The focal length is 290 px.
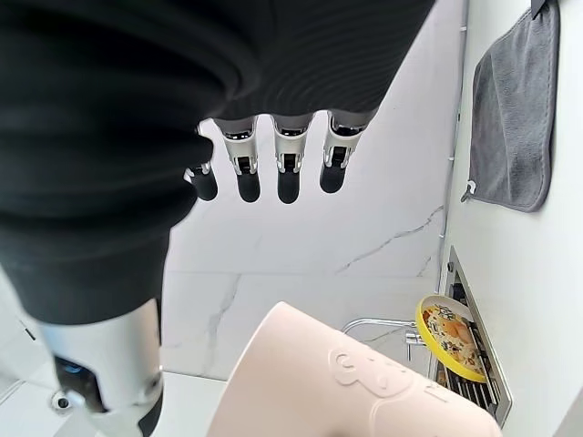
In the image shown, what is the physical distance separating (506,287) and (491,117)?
0.864 ft

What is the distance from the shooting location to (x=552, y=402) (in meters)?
0.285

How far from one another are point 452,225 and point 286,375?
72.3 cm

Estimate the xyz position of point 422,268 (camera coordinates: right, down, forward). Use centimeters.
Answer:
(43.0, 10.2, 85.9)

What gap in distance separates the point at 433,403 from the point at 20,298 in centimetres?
13.0

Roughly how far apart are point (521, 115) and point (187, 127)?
43.7 centimetres

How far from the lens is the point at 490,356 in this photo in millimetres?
420

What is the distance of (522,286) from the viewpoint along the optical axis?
336mm

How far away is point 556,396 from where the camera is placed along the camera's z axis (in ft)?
0.914

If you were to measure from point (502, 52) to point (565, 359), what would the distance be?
40.7 cm

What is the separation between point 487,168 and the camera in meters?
0.458

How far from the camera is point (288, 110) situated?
3.45 inches

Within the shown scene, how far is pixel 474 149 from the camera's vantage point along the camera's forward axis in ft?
1.767

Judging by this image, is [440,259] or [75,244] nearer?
[75,244]

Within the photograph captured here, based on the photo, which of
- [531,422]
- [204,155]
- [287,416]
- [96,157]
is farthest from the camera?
[531,422]

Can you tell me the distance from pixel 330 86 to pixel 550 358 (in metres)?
0.355

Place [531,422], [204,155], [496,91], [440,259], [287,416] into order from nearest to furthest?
1. [204,155]
2. [287,416]
3. [531,422]
4. [496,91]
5. [440,259]

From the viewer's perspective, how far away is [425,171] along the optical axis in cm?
71.8

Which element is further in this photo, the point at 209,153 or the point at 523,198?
the point at 523,198

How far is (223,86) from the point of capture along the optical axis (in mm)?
60

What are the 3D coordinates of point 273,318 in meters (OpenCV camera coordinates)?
(-0.002, 0.039, 0.132)

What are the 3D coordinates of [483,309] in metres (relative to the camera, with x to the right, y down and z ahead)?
(0.327, 0.120, 0.460)

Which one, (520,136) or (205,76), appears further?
(520,136)
